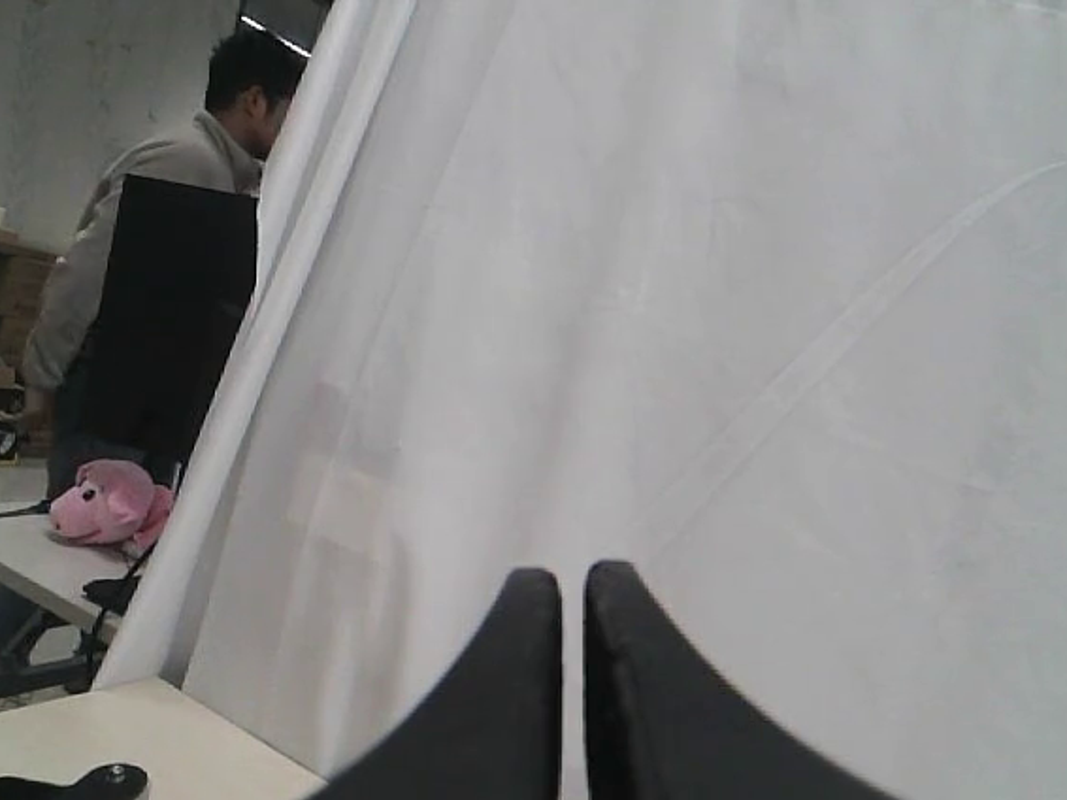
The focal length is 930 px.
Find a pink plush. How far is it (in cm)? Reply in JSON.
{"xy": [115, 504], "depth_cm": 120.2}
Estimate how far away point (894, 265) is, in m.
0.71
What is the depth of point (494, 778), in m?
0.07
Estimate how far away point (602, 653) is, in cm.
9.3
